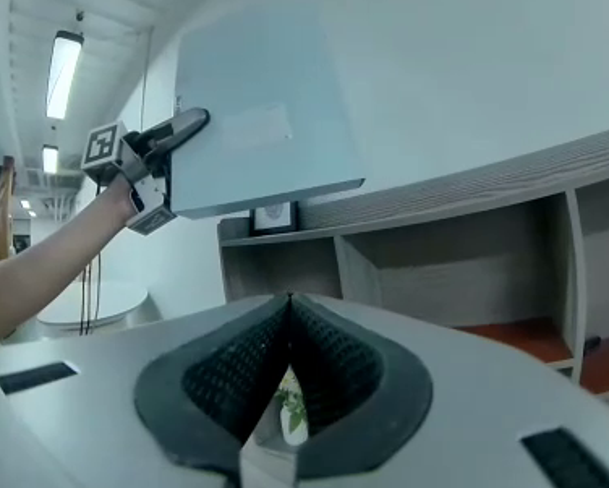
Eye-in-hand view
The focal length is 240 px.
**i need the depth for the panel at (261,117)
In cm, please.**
approximately 27.3 centimetres

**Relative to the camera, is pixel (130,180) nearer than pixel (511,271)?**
yes

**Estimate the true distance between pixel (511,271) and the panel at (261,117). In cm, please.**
approximately 45.5 centimetres

